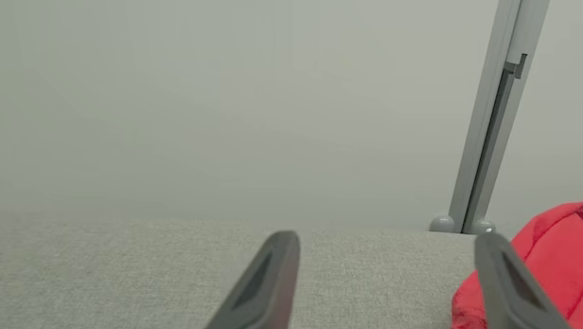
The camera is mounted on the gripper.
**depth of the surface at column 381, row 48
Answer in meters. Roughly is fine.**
0.64

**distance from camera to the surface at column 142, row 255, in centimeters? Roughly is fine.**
36

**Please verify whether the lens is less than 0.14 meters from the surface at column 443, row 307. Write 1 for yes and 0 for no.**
0

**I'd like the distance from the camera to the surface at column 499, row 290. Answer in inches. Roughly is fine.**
3

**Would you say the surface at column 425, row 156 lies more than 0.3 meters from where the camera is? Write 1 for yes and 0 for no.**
1

